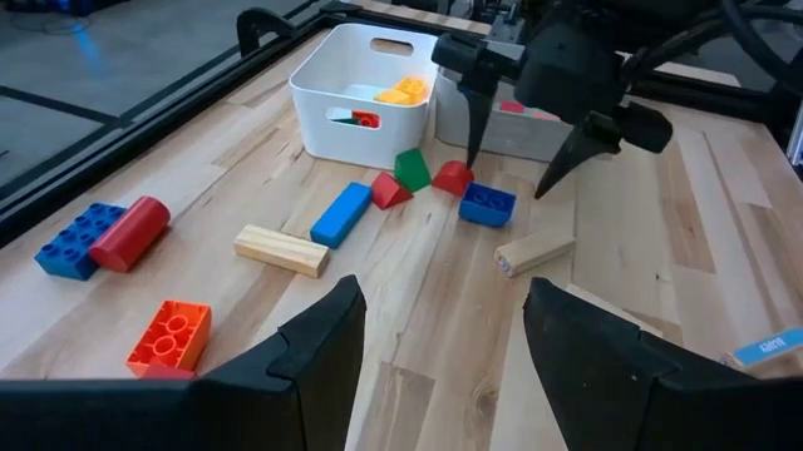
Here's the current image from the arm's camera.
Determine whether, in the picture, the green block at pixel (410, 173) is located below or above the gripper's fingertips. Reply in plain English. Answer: The green block at pixel (410, 173) appears above the gripper's fingertips in the picture.
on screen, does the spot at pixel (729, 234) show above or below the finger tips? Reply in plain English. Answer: In the image, the spot at pixel (729, 234) is above the finger tips.
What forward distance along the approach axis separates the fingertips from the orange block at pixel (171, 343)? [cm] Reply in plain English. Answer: The axial distance from the jaws to the orange block at pixel (171, 343) is 12.3 cm.
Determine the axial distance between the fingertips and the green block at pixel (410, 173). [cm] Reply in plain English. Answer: In the pointing direction, the distance still to close between the jaws and the green block at pixel (410, 173) is 31.6 cm.
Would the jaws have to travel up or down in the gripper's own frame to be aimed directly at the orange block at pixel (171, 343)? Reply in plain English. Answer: For pointing at the orange block at pixel (171, 343), the required vertical shift in the end effector's frame is down.
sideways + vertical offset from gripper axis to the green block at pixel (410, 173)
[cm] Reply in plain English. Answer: The sideways and vertical offset from the gripper's axis to the green block at pixel (410, 173) is 0.6 cm left and 3.3 cm down.
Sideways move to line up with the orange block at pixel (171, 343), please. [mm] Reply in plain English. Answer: The lateral offset of the orange block at pixel (171, 343) from the gripper fingertips is 163 mm left.
